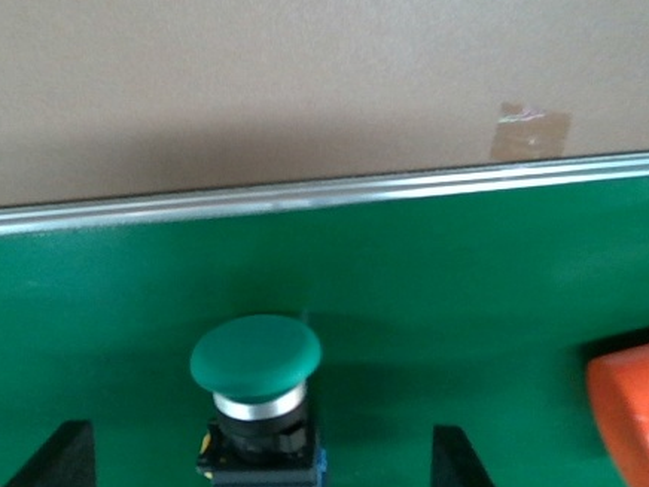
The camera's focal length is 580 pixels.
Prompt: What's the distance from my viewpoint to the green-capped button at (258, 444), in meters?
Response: Roughly 0.175 m from the viewpoint.

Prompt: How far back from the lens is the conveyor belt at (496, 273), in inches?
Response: 7.2 in or so.

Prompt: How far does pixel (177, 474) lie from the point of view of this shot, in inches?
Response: 8.2 in.

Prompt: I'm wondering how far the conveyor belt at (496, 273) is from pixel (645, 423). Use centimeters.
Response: 6.0 cm or so.

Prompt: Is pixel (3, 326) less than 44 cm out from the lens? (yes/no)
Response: Yes

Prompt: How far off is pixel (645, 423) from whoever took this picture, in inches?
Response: Approximately 6.8 in.

